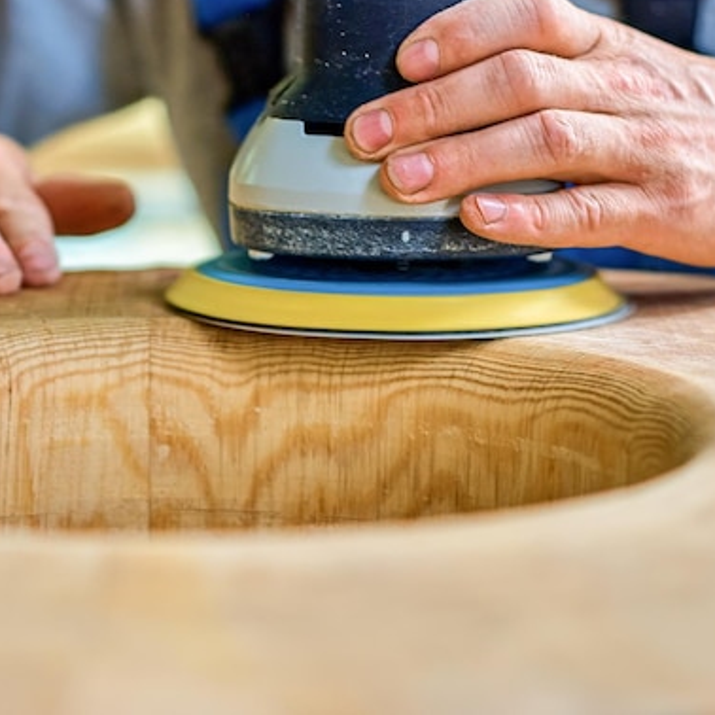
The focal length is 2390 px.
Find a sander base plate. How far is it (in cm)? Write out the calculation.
Pixel: (398, 296)
Opposite edges: (167, 292), (625, 299)
Span in the image = √((625 - 167)² + (299 - 292)²) = 458 px
Physical span ≈ 15.0 cm
Distance = focal length × physical span / span in the image = 2390 × 15.0 / 458 = 78.3 cm
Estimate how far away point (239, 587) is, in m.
0.56
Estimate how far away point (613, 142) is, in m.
0.79
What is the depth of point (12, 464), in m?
0.76
